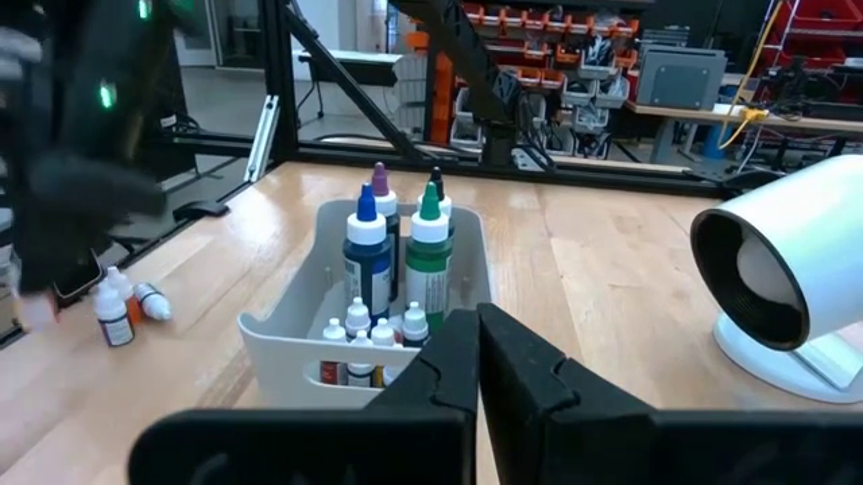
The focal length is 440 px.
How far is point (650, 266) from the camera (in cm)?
47.7
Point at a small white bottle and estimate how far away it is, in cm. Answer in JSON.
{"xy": [360, 371], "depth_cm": 22.6}
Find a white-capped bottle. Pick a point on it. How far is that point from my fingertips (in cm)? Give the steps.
Where the fingertips would meet: pixel (476, 319), depth ~ 10.9 cm
White-capped bottle: pixel (109, 305), depth ~ 30.7 cm
Ahead = object depth - fingertip depth = 30.7 - 10.9 = 19.8 cm
Right of the fingertips ~ -24.1 cm
Down from the fingertips ~ 2.4 cm
Distance = sqrt(ahead**2 + right**2 + down**2) = sqrt(19.8**2 + (-24.1)**2 + 2.4**2) = 31.3 cm
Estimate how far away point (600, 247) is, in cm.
51.2
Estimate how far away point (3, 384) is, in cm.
28.1
